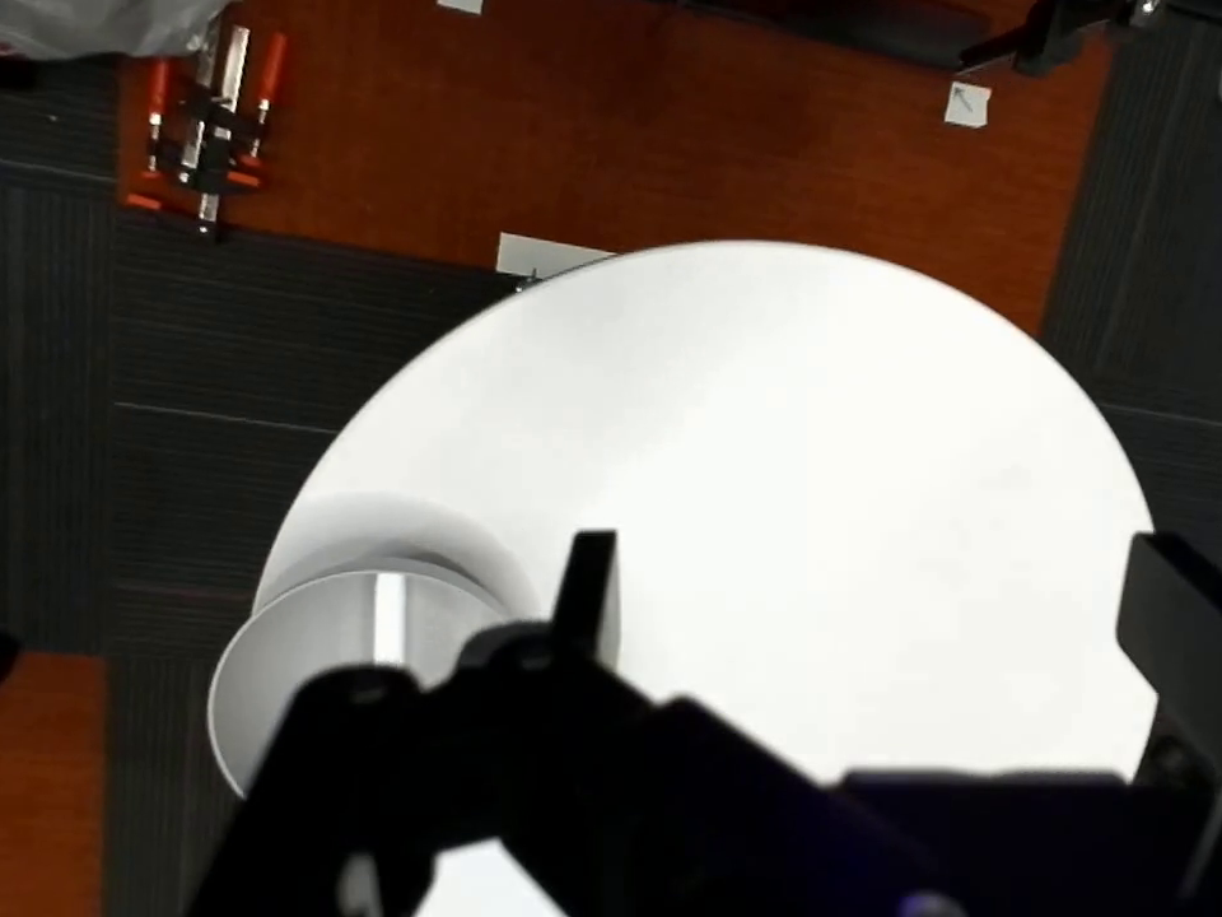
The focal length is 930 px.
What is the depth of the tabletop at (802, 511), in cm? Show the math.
Real size ~ 54.3 cm
Edge pixels: (282, 523), (1146, 504)
Apparent size = sqrt((1146 - 282)**2 + (523 - 504)**2) = 864 px
Depth = focal length * real size / apparent size = 930 * 54.3 / 864 = 58.4 cm
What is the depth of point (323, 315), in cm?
117.8
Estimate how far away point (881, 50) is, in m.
1.18
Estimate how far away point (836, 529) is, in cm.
58.8
